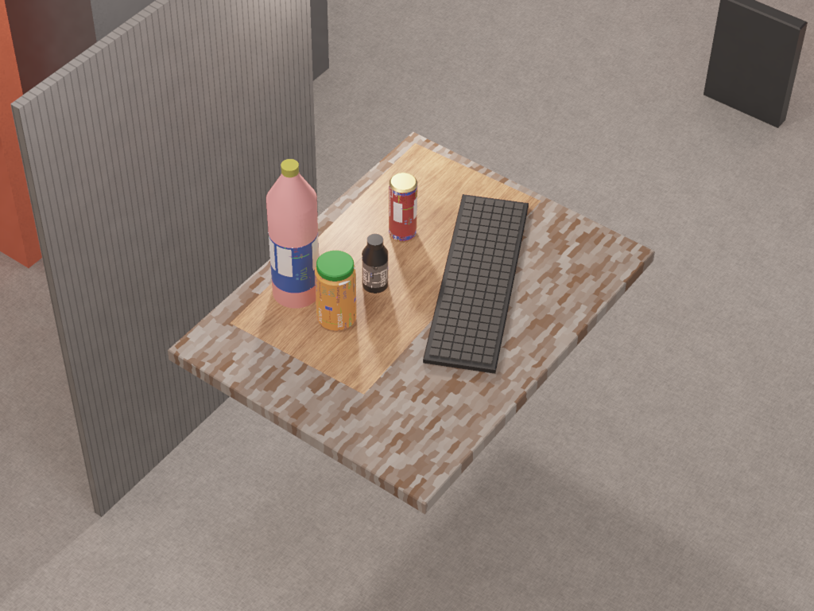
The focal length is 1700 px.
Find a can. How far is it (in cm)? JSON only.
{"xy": [402, 207], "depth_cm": 313.9}
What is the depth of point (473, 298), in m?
3.091
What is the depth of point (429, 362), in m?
2.994
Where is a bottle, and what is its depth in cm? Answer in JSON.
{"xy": [292, 237], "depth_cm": 295.7}
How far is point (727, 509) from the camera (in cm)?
367.1
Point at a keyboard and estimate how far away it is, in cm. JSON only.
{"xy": [477, 285], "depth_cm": 311.1}
